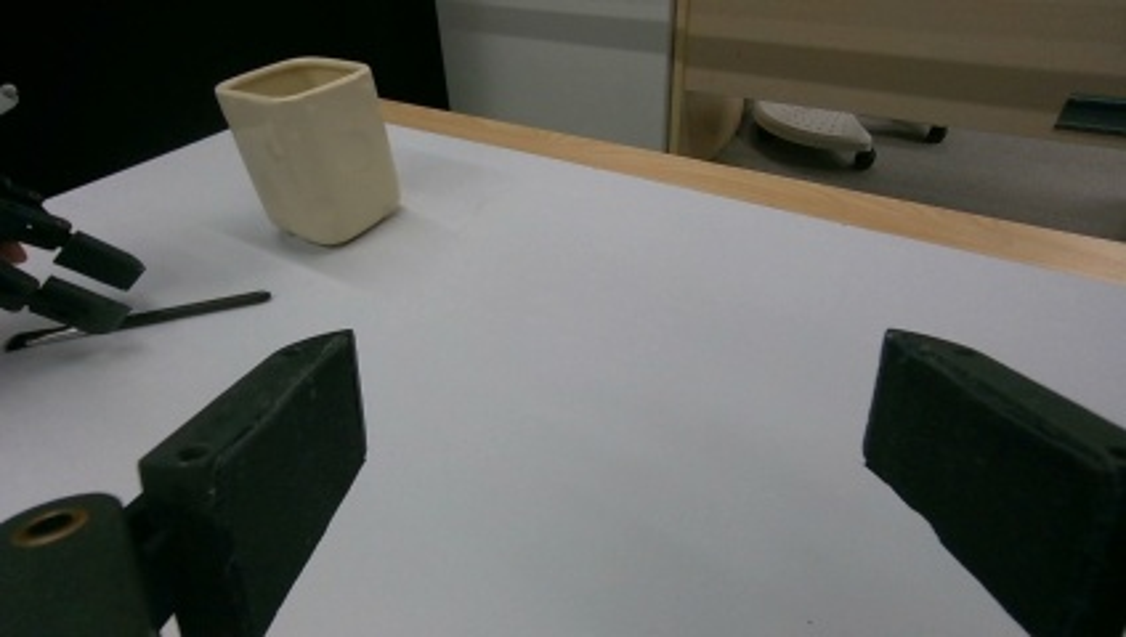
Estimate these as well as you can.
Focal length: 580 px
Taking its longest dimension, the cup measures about 13 centimetres.
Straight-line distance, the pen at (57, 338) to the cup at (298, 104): 20 centimetres.
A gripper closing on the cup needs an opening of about 9 centimetres.
